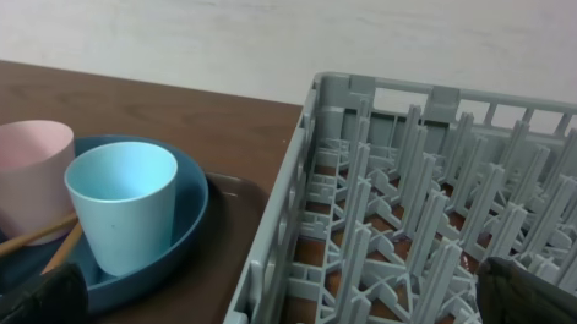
Distance to the spot at pixel (x=407, y=26) exceeds distance to the spot at pixel (x=489, y=298) by how much? Answer in inches. Round it. 17 in
Distance to the spot at pixel (x=260, y=149) exceeds distance to the spot at pixel (x=53, y=210) by how much? Answer in inches. Round it. 8 in
Distance to the spot at pixel (x=409, y=61) exceeds distance to the spot at pixel (x=104, y=169) by how much? Answer in inches. Round it. 10 in
Checking: how far is the spot at pixel (x=409, y=61) from the spot at pixel (x=104, y=169)? Answer in inches. Round it. 17 in
What's the z-distance of the spot at pixel (x=159, y=109) from the camera? Answer in inches. Round it. 22 in
For the log: distance between the spot at pixel (x=489, y=298) and the spot at pixel (x=407, y=26)? Answer in inches. Round it. 19 in
